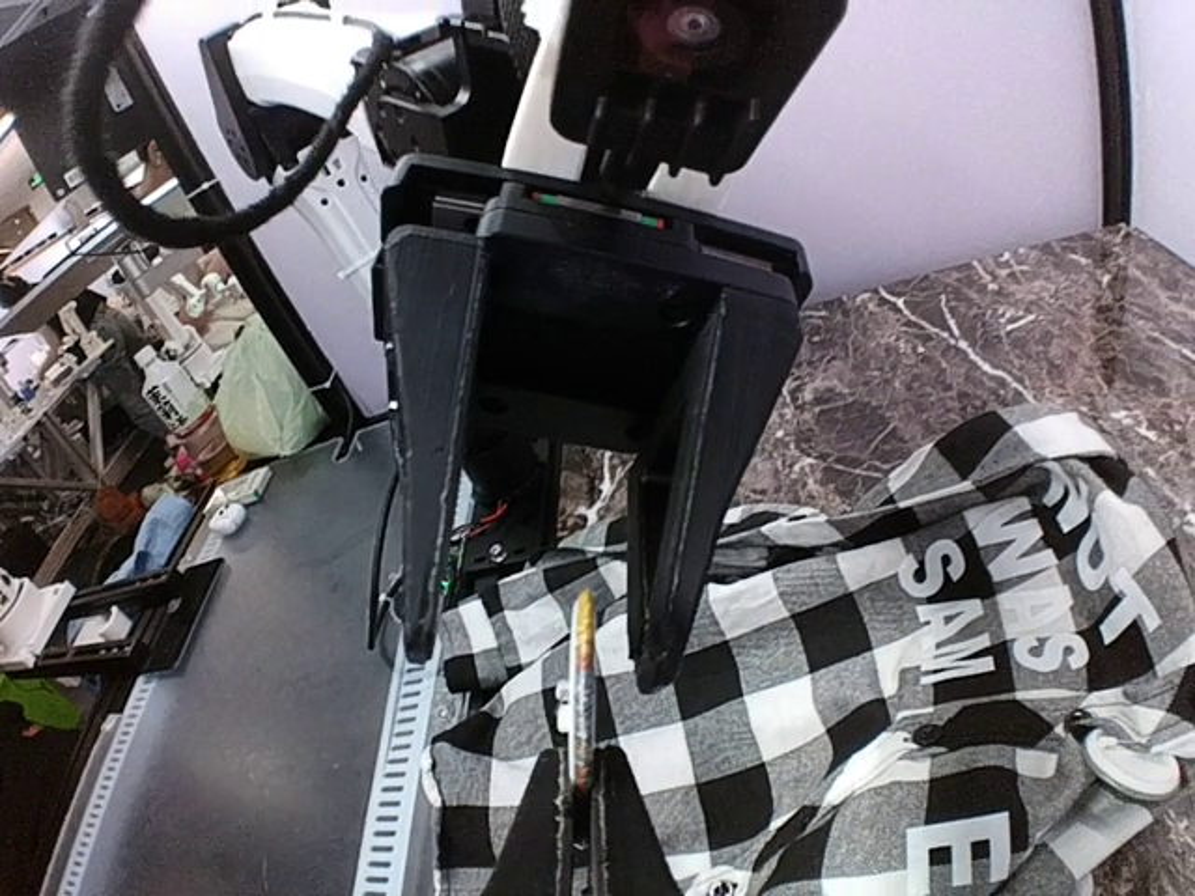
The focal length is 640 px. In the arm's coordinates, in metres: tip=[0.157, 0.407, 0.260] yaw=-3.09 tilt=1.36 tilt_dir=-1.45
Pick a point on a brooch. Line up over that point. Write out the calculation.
Brooch: pixel (583, 680)
Where the gripper would land: below the image
Offset right in the image ≈ 0.005 m
Offset up in the image ≈ 0.008 m
Image right, in the arm's axes = (cos(yaw), sin(yaw)) = (cos(-3.09), sin(-3.09)) = (-0.999, -0.052)
Image up, in the arm's axes = (-sin(yaw), cos(yaw)) = (0.052, -0.999)
Move = offset right × image right + offset up × image up = 0.005 × (-0.999, -0.052) + 0.008 × (0.052, -0.999) = (-0.005, -0.008) m
Target = tip + move = (0.157, 0.407) + (-0.005, -0.008) = (0.152, 0.399) m
Length of the move = √((-0.005)² + (-0.008)²) = 0.009 m
Lined up before moving (within 0.02 m)? 0.009 < 0.02, so yes
